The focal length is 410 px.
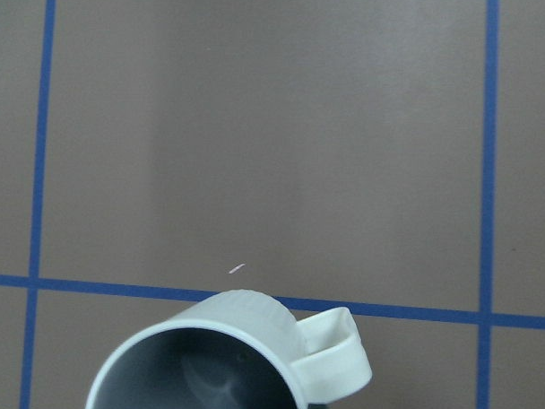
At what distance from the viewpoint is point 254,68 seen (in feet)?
1.189

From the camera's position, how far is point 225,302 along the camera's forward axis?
212 mm

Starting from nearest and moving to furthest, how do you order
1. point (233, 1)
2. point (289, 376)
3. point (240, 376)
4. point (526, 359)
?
point (289, 376)
point (240, 376)
point (526, 359)
point (233, 1)

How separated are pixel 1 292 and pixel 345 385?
350mm

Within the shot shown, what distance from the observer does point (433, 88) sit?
0.347 metres

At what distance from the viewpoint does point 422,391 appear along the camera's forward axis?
13.29 inches

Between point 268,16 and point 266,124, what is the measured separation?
0.314ft

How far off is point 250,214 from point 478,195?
18.9 centimetres

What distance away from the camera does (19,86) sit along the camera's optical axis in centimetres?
38.3

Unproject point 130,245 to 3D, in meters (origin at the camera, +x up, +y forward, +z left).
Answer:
(-0.036, 0.366, 0.126)

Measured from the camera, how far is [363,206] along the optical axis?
13.71 inches

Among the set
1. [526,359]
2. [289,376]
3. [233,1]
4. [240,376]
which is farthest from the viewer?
[233,1]

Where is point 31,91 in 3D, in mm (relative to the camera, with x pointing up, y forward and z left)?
(105, 382, 223)

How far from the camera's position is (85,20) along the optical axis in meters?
0.380

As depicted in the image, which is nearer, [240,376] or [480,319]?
[240,376]

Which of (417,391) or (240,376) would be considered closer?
(240,376)

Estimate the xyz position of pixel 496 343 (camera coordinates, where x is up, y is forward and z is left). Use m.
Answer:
(-0.111, 0.334, -0.179)

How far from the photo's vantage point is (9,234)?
377 mm

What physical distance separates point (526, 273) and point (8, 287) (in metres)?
0.447

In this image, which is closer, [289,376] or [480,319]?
[289,376]

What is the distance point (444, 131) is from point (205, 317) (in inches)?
10.25

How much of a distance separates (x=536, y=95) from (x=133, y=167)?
1.136 feet

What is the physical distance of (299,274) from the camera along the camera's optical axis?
1.151 feet
